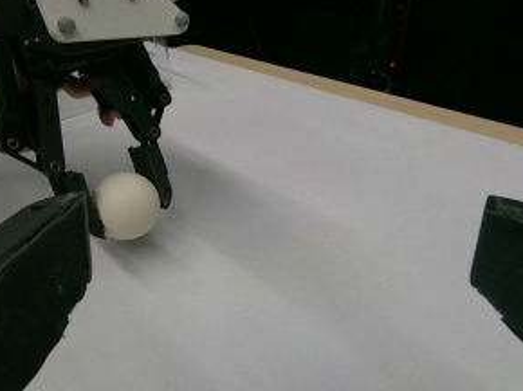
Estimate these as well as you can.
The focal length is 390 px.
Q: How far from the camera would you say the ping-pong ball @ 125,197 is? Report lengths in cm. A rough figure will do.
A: 22 cm.
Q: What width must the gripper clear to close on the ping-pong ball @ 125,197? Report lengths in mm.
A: 34 mm.
